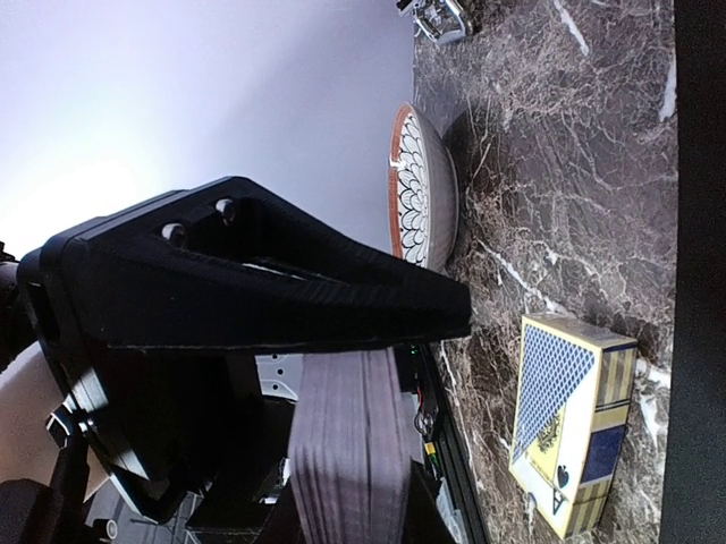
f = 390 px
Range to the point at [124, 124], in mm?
The camera is 496mm from the point at [124, 124].

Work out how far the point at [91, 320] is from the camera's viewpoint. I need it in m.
Around 0.062m.

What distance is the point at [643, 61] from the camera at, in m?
Looks like 0.097m.

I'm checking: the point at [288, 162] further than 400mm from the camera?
Yes

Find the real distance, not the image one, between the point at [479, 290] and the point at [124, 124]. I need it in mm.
Around 549mm, point to point.

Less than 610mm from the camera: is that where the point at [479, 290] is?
Yes

